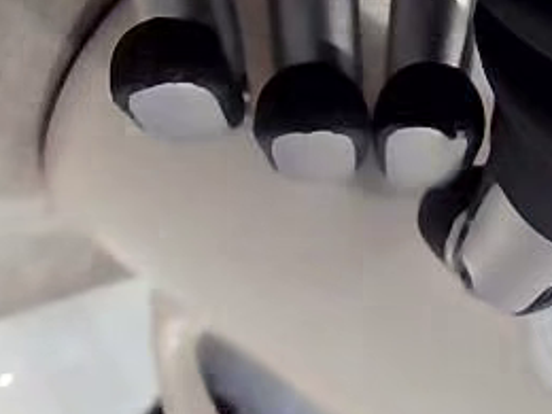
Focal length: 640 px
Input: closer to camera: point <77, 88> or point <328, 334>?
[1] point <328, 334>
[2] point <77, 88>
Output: 1
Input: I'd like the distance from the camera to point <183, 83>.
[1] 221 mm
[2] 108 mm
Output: 2
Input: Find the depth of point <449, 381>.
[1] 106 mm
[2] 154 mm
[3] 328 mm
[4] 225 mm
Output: 2
